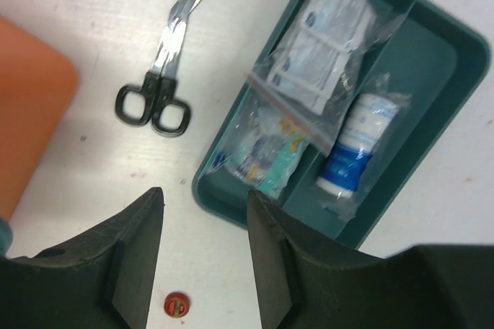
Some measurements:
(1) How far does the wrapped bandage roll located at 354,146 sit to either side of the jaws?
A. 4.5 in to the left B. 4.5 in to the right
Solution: B
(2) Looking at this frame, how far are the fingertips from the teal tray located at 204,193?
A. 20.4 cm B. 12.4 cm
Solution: B
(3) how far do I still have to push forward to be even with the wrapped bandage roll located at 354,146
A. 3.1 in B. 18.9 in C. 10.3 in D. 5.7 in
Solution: A
